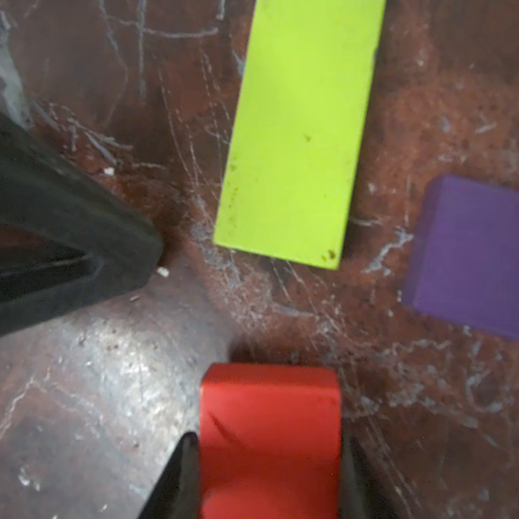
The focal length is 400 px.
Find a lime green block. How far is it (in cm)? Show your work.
Location: (307, 76)
Endpoints: (237, 109), (362, 132)
Size in pixels = sqrt((362 - 237)^2 + (132 - 109)^2) = 127 px
Actual size ≈ 2.9 cm
Depth = focal length * actual size / size in pixels = 400 * 2.9 / 127 = 9.1 cm
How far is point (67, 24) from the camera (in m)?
0.12
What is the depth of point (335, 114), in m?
0.09
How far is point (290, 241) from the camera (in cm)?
9.0
